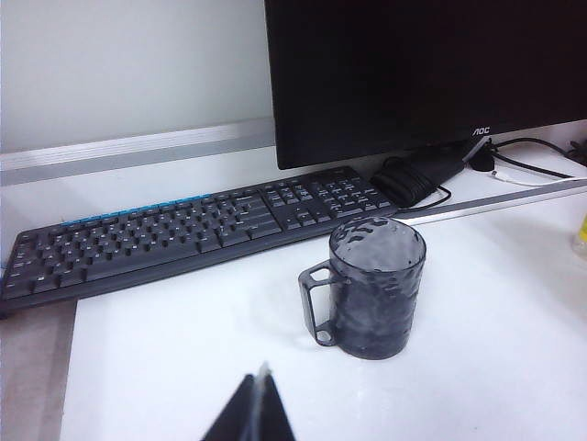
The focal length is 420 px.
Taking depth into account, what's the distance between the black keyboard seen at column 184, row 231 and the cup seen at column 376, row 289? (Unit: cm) 26.1 centimetres.
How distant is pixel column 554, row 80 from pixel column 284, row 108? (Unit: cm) 36.5 centimetres.
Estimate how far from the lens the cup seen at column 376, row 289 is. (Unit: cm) 31.4 centimetres.
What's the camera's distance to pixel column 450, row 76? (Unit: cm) 49.5 centimetres.
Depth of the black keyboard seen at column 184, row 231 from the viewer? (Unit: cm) 48.5 centimetres.
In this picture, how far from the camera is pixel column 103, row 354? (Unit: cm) 36.6 centimetres.
